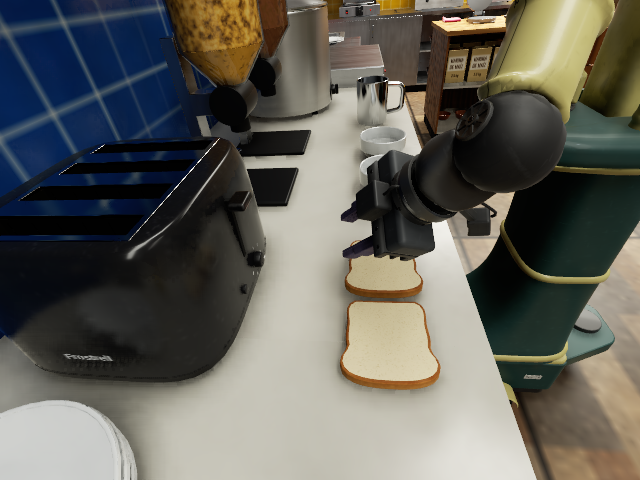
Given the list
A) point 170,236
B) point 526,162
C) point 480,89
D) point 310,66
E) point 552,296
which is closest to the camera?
point 526,162

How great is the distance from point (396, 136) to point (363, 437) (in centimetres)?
70.0

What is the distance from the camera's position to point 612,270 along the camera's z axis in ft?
5.309

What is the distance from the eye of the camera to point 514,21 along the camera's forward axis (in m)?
0.257

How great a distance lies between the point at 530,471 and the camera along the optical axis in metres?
0.288

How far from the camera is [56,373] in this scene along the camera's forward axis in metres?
0.386

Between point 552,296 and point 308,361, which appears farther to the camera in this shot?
point 552,296

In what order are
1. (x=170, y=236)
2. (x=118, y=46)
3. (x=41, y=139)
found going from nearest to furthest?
(x=170, y=236)
(x=41, y=139)
(x=118, y=46)

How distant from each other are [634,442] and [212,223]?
1479 mm

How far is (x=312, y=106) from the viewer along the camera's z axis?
1.078 m

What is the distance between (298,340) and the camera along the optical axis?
0.413 meters

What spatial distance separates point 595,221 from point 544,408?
2.545ft

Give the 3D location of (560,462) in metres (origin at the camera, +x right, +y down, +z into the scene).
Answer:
(0.752, 0.695, 1.019)

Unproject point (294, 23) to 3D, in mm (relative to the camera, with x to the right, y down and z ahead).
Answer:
(-72, -614, 924)

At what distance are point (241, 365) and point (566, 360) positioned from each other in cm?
109.8

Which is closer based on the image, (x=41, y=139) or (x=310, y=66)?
(x=41, y=139)

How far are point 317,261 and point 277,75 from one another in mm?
526

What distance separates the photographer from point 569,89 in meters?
0.235

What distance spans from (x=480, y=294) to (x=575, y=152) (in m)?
0.621

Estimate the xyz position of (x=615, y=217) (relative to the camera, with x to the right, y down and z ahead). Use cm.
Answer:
(65.2, -5.0, 72.0)

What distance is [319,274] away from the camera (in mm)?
503

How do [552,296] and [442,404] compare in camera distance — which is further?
[552,296]

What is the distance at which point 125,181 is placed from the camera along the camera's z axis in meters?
0.374
